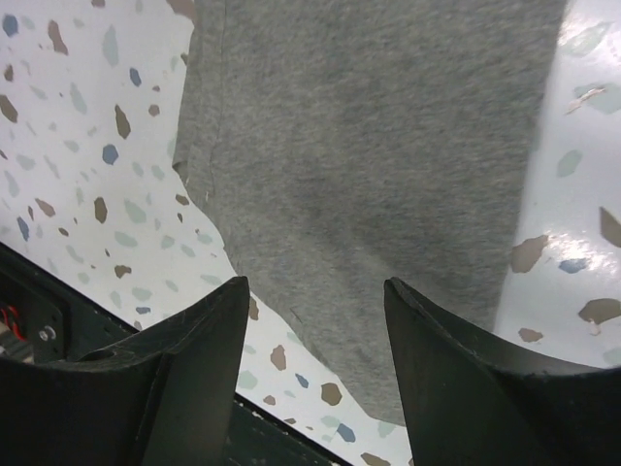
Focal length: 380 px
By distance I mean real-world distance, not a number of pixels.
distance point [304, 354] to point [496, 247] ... 5.3 inches.
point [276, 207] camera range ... 8.3 inches.
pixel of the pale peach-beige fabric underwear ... Pale peach-beige fabric underwear not visible.
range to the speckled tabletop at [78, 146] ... 10.0 inches.
